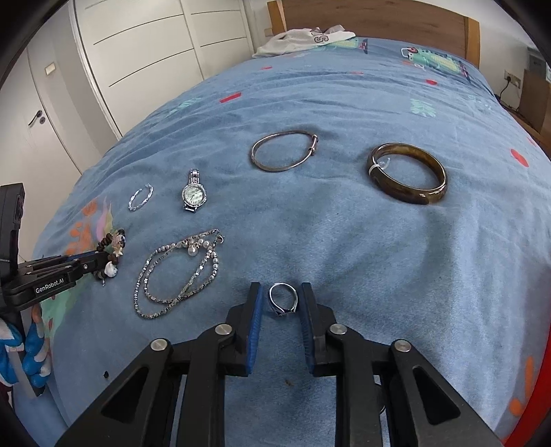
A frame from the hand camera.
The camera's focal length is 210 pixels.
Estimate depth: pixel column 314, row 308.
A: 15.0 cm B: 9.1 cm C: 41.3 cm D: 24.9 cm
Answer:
B
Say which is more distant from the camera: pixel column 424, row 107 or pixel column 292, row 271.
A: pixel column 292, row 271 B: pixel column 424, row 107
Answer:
B
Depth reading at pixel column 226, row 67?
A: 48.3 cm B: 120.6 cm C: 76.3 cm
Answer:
B
